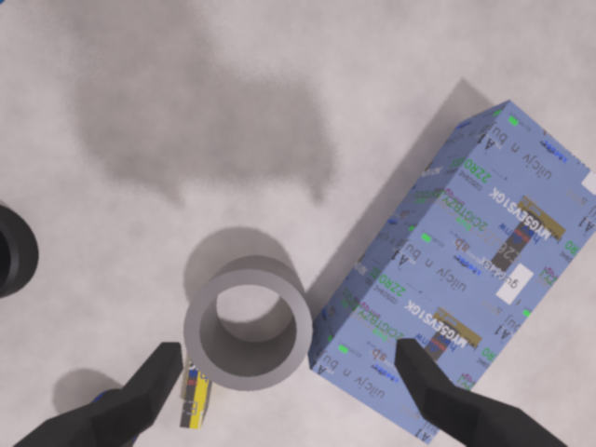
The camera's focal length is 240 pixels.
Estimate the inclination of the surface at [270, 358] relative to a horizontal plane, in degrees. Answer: 90 deg.
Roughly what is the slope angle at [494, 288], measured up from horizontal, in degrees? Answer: 0 deg.
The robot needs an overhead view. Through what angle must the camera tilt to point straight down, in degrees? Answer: 6 deg.
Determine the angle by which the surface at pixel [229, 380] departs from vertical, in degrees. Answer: 90 deg.
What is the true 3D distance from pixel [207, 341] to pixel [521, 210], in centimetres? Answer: 27.1 cm.
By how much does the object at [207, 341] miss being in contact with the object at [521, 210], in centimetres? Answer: 0.6 cm.
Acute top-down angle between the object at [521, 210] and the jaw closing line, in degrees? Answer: 55 deg.
